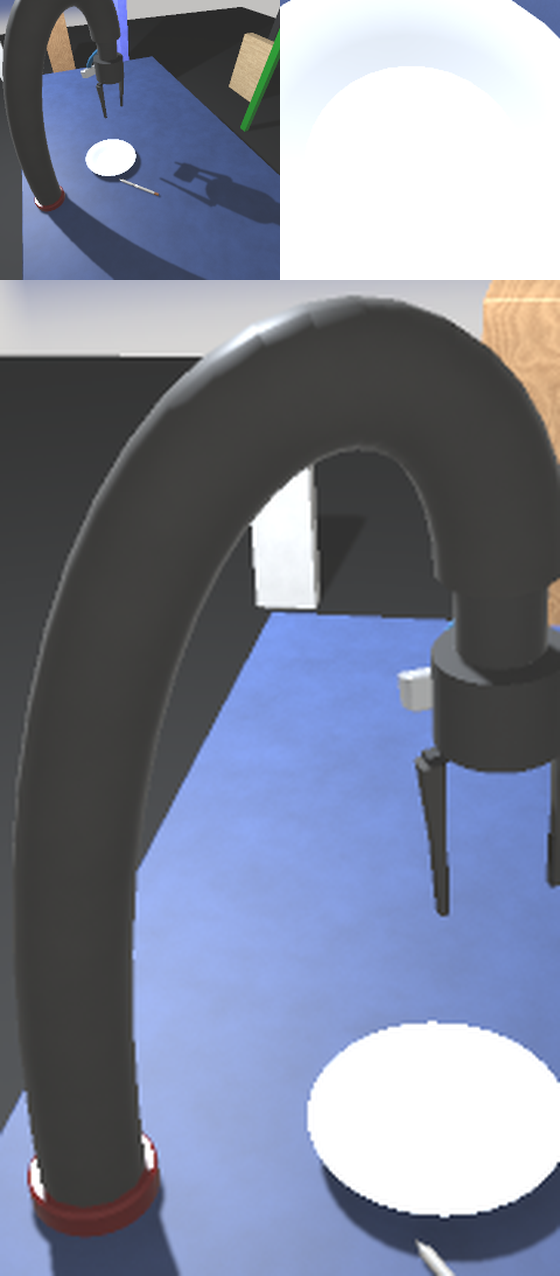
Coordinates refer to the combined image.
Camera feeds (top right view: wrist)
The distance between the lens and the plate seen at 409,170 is 305 millimetres.
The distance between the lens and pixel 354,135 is 305 millimetres.
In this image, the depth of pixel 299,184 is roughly 313 millimetres.
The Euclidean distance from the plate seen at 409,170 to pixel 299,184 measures 52 millimetres.
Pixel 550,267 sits 296 millimetres from the camera.
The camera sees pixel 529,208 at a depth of 301 millimetres.
